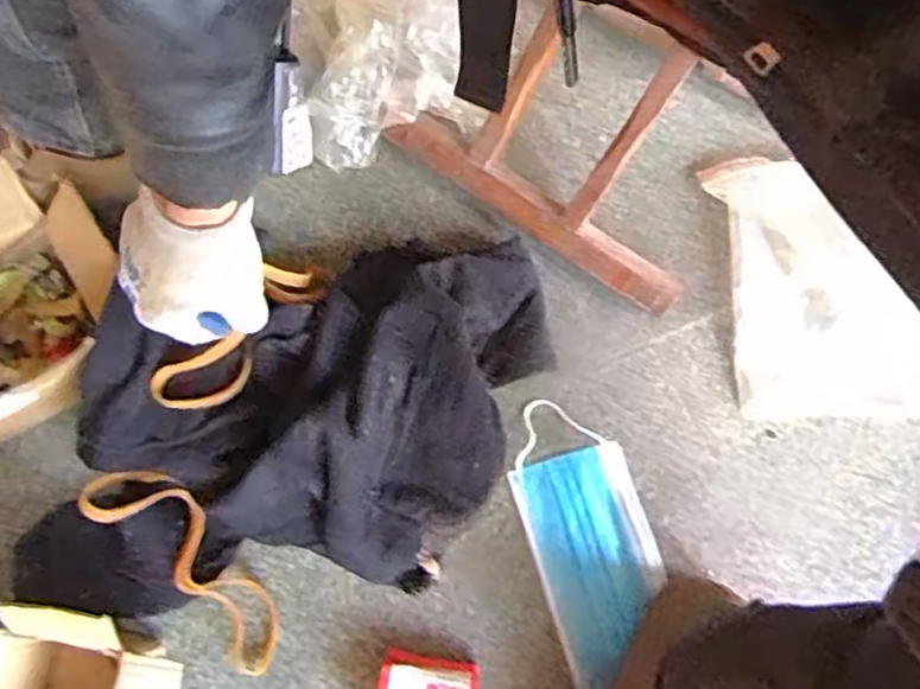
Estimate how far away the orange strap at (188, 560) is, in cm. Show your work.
Edge pixels: (93, 479), (272, 660)
Real span ≈ 18.3 cm
Span in pixels = sqrt((272 - 93)^2 + (660 - 479)^2) = 255 px
Focal length ≈ 800 px
Distance from the camera = focal length * real span / span in pixels = 800 * 18.3 / 255 = 57.4 cm
